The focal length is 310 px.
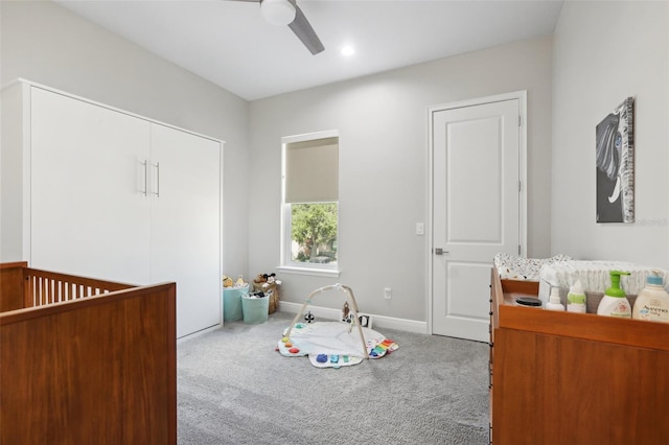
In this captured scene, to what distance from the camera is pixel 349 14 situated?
2.33 m

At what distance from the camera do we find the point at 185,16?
2.37m

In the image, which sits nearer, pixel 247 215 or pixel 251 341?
pixel 251 341

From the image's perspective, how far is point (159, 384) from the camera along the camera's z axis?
3.91ft

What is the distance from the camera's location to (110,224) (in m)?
2.22

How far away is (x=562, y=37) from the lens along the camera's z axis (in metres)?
2.22

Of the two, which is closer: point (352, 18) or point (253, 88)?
point (352, 18)

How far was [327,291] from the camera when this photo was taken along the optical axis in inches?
137

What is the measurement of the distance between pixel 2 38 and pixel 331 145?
259cm

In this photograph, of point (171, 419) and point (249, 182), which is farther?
point (249, 182)

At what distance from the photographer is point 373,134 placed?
3.23 m

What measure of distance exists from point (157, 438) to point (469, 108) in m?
3.12

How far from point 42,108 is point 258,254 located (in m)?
2.43

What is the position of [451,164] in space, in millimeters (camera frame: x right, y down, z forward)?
(1081, -538, 2885)

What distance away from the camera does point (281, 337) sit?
9.39 feet

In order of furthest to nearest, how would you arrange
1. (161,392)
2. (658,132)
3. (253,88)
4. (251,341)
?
(253,88) → (251,341) → (161,392) → (658,132)

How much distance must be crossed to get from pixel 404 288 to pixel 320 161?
166cm

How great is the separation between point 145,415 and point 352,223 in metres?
2.47

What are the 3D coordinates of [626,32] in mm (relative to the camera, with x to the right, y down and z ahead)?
(1123, -729, 1195)

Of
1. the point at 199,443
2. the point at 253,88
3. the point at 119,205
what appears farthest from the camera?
the point at 253,88

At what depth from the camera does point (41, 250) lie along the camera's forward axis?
1875 millimetres

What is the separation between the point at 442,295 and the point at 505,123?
1.62 metres

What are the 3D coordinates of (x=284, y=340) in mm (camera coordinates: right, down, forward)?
(-436, 1032, 2729)
